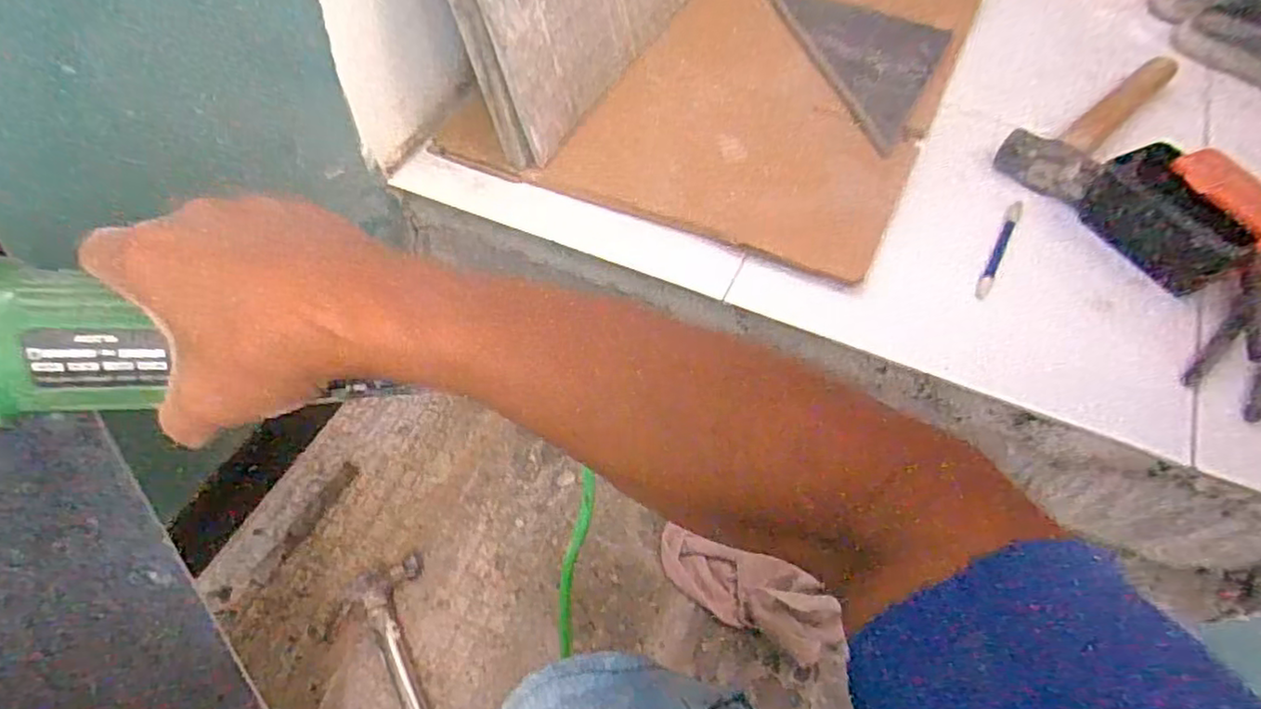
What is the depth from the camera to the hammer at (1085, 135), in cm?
73.4
